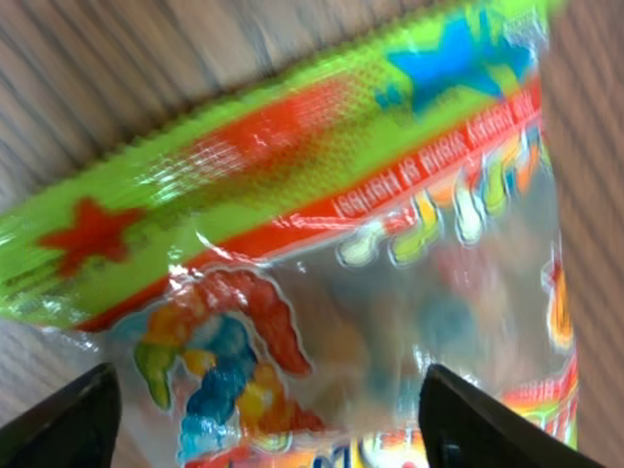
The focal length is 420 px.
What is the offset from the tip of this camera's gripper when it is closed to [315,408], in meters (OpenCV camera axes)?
(0.011, 0.013, 0.021)

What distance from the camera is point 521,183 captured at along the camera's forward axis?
5.22 inches

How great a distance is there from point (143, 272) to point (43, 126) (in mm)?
38

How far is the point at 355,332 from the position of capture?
0.12 m

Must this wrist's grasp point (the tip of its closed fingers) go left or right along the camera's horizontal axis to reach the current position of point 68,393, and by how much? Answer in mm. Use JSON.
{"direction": "left", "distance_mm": 34}

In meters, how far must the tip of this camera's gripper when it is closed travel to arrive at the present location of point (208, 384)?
0.02

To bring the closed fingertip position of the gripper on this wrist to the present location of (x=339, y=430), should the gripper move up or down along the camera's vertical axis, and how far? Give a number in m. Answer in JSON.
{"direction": "down", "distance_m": 0.020}

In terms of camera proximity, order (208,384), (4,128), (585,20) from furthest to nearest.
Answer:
(585,20) > (208,384) > (4,128)

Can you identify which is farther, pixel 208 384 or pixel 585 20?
pixel 585 20

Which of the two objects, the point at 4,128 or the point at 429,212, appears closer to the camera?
the point at 4,128

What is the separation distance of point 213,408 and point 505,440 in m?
0.07

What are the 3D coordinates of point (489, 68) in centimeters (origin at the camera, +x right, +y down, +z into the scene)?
(4.5, -4.3, 11.3)

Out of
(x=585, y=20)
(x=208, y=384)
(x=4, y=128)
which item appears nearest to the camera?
(x=4, y=128)

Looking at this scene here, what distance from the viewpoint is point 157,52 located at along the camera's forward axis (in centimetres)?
8.8

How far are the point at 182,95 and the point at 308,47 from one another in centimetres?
3.2

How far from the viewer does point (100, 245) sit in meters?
0.09

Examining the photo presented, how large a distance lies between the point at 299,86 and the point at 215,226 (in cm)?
3.8

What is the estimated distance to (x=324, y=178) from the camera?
10.2 cm

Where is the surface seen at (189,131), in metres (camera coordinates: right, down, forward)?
(-0.028, -0.023, 0.093)

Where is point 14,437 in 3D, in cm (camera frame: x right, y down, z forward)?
(-4.4, 3.0, 5.7)

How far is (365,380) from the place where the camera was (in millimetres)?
121

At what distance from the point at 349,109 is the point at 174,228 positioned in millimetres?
49

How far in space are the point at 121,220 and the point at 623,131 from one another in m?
0.16

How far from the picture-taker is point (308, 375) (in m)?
0.11

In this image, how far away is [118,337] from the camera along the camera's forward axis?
0.10 metres

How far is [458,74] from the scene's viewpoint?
0.357ft

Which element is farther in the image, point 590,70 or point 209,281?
point 590,70
